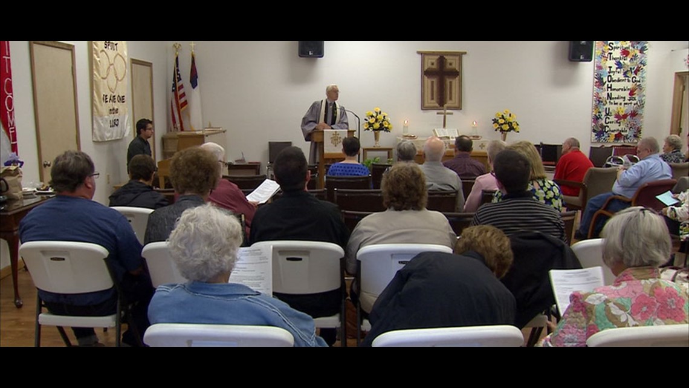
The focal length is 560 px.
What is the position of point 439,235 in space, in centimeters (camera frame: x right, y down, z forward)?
(45, 20, 269)

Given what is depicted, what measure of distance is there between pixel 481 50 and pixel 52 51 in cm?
699

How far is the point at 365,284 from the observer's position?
264 centimetres

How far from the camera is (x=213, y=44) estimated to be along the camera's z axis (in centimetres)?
939

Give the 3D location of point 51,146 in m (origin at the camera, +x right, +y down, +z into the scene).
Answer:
(-2.97, -0.48, 5.66)

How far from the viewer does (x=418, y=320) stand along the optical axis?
5.72 ft

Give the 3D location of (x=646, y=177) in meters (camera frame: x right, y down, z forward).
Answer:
(2.89, -0.16, 5.35)

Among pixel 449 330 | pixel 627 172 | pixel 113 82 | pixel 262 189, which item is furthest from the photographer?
pixel 113 82

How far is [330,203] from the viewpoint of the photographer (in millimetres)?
2857

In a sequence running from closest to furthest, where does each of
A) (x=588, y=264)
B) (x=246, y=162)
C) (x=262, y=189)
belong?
(x=588, y=264), (x=262, y=189), (x=246, y=162)

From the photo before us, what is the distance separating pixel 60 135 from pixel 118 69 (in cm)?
169

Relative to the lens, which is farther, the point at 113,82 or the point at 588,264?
the point at 113,82

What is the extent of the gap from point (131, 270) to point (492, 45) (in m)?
8.64

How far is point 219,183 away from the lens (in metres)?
3.37

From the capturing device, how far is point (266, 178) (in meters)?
4.80

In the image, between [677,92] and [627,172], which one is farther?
[677,92]

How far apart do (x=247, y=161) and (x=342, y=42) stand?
2.61 m

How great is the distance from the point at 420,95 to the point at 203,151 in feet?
24.5

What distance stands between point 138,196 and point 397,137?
6860 millimetres

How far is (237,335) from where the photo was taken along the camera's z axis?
4.88 feet

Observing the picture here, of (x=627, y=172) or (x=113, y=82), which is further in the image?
(x=113, y=82)

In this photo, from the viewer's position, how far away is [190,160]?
2820 millimetres

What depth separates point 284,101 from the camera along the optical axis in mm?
9609
